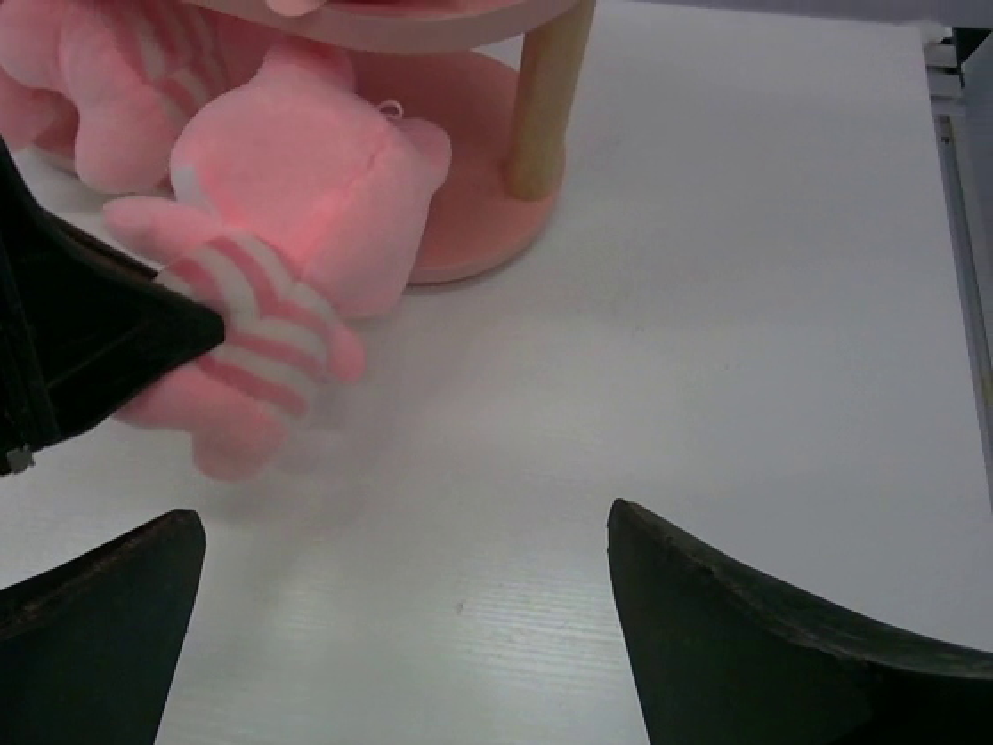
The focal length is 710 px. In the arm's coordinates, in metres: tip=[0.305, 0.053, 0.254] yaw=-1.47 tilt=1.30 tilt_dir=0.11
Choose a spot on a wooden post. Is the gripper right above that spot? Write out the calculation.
Wooden post: at (556, 45)
Spot straight below the gripper: (427, 656)
Error right in the picture: about 0.065 m
Error up in the picture: about 0.253 m
Picture right, in the arm's axes = (cos(yaw), sin(yaw)) = (cos(-1.47), sin(-1.47)) = (0.101, -0.995)
Picture up, in the arm's axes = (-sin(yaw), cos(yaw)) = (0.995, 0.101)
Move = error right * picture right + error up * picture up = 0.065 * (0.101, -0.995) + 0.253 * (0.995, 0.101) = (0.258, -0.039) m
New position = tip + move = (0.305, 0.053) + (0.258, -0.039) = (0.563, 0.014) m
Length of the move = sqrt(0.258^2 + (-0.039)^2) = 0.261 m
Lined up (within 0.02 m)? 0.261 >= 0.02, so no
